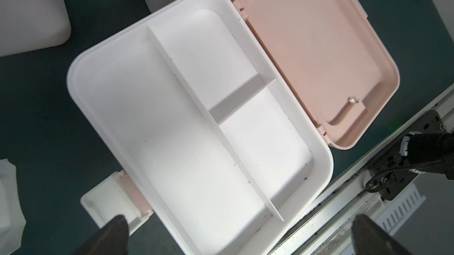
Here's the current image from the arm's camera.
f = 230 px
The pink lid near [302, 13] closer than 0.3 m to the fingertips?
Yes

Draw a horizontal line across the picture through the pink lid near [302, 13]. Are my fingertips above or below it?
Below

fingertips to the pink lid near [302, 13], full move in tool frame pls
Right 0.078 m, up 0.056 m and forward 0.235 m

